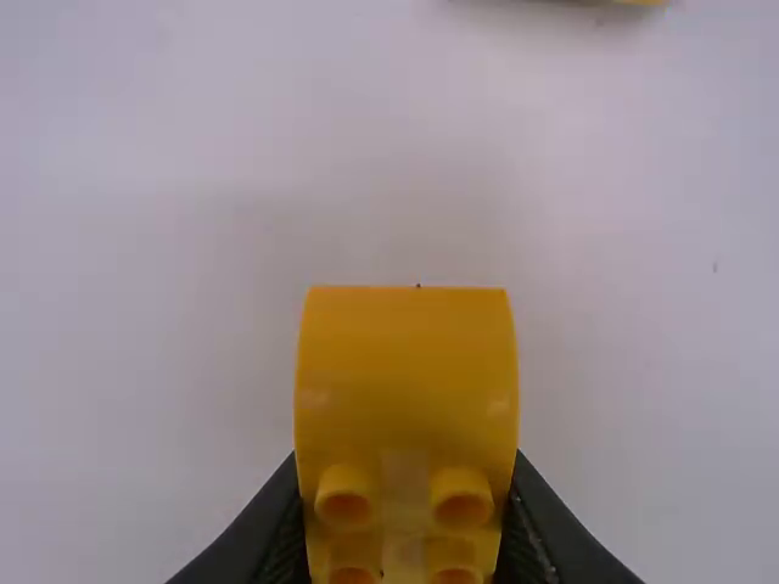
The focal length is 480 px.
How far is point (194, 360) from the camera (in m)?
0.13
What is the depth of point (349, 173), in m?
0.12
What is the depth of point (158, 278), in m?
0.13
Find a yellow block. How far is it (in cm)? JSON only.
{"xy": [407, 388], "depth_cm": 7.0}
